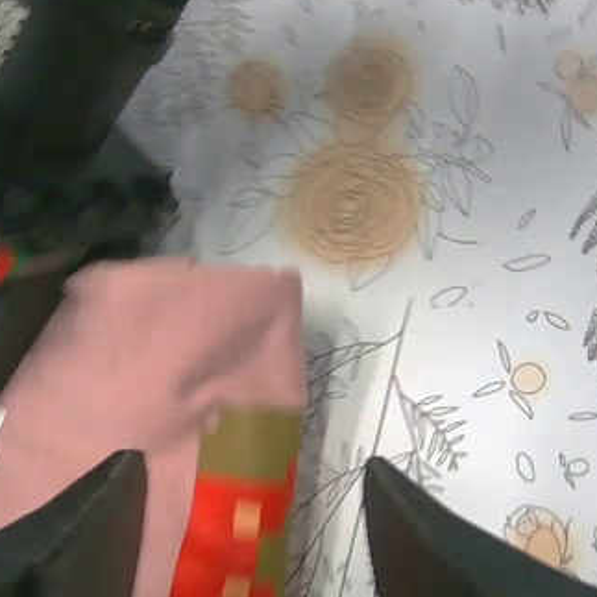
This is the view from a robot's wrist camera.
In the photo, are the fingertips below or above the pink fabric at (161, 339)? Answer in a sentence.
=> In the photo, the fingertips are below the pink fabric at (161, 339).
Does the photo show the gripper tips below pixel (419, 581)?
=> No.
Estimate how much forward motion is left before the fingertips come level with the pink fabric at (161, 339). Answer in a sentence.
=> Projected onto the approach axis, the distance from the fingertips to the pink fabric comes to 5.3 cm.
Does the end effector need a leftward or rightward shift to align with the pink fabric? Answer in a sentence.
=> To reach the pink fabric, the hand has to go left.
